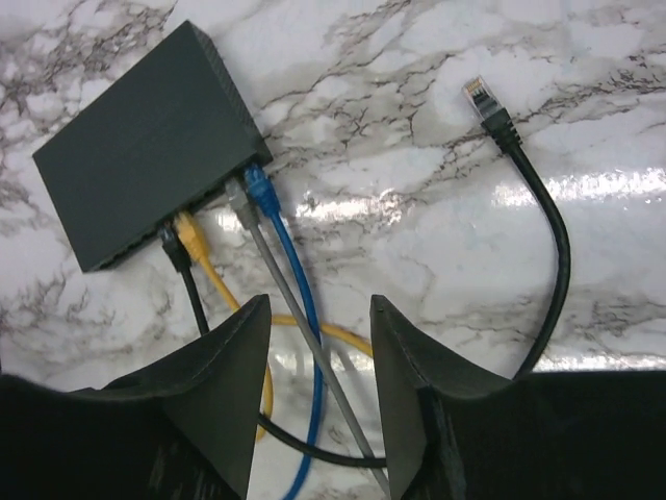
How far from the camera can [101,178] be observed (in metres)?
0.279

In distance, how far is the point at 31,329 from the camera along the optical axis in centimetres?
34.1

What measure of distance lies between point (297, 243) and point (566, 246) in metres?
0.155

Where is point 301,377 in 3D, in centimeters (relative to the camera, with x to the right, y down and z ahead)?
(-2.3, 8.2, 26.9)

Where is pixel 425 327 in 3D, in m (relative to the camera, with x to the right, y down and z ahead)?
(0.053, 0.045, 0.243)

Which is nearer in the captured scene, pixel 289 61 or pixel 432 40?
pixel 432 40

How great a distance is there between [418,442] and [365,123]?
8.23 inches

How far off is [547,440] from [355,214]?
22.1cm

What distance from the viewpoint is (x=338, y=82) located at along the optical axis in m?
0.252

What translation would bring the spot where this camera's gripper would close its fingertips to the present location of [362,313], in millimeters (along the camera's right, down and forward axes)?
(23, 18, 105)

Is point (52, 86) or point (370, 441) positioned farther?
point (52, 86)

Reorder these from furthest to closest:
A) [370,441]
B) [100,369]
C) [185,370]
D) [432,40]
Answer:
[100,369] → [370,441] → [432,40] → [185,370]

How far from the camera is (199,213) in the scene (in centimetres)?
28.6

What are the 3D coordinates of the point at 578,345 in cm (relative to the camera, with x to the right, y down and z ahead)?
(13.1, 5.0, 21.9)

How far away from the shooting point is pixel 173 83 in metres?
0.258

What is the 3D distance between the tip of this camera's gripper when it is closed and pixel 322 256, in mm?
113

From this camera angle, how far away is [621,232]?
0.211 m

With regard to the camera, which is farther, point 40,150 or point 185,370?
point 40,150

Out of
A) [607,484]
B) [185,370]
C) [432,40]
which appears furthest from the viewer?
[432,40]

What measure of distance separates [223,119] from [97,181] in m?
0.106

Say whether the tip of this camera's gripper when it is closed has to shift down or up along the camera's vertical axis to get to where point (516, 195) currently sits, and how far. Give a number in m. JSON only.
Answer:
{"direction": "up", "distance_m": 0.051}

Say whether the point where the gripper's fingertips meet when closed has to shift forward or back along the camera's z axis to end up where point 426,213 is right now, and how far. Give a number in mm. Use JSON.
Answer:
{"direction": "forward", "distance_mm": 91}

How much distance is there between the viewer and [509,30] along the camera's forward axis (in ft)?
0.730

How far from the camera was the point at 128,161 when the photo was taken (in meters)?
0.271

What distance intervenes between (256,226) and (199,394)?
0.629 ft

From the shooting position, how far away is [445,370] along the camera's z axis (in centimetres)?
8.1

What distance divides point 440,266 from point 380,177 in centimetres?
6.4
